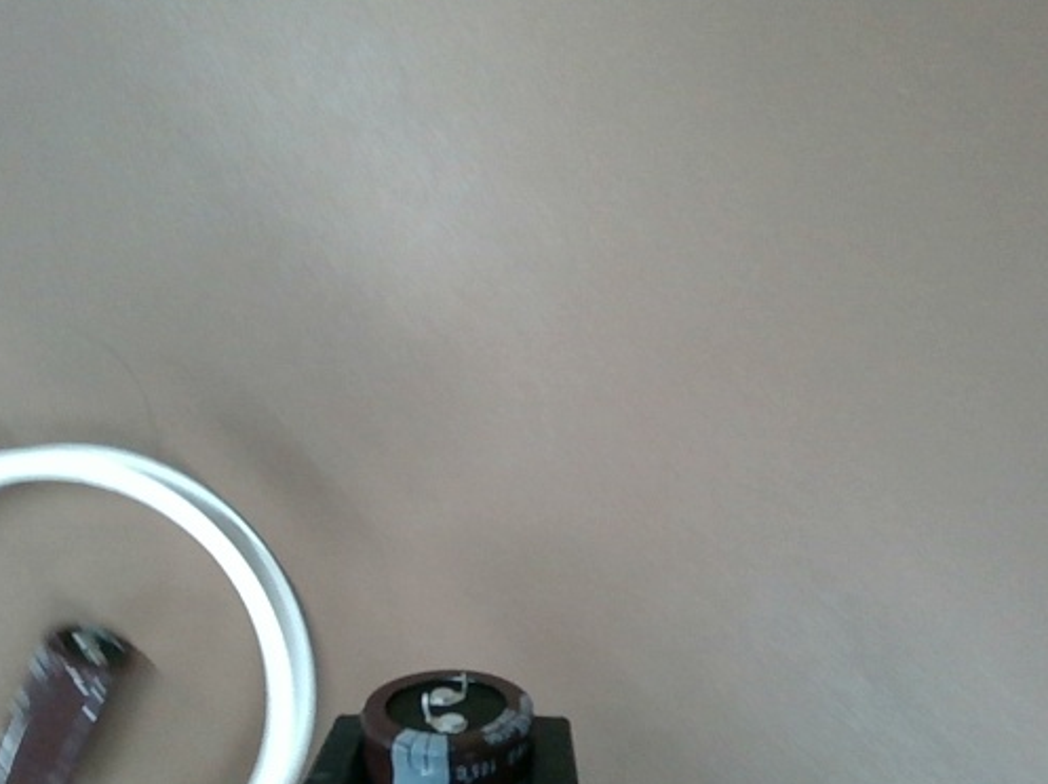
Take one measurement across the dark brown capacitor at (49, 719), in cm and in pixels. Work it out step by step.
Real size ≈ 2.7 cm
Endpoints: (13, 703), (88, 737)
Size in pixels = √((88 − 13)² + (737 − 703)²) = 82 px
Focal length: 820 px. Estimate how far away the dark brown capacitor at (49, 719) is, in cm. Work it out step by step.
Depth = focal length × real size / size in pixels = 820 × 2.7 / 82 = 27.0 cm
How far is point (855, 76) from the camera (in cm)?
25.6
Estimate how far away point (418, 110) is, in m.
0.266
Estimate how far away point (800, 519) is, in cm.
27.2
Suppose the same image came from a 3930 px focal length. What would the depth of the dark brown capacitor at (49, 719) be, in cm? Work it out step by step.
Depth = focal length × real size / size in pixels = 3930 × 2.7 / 82 = 129.4 cm
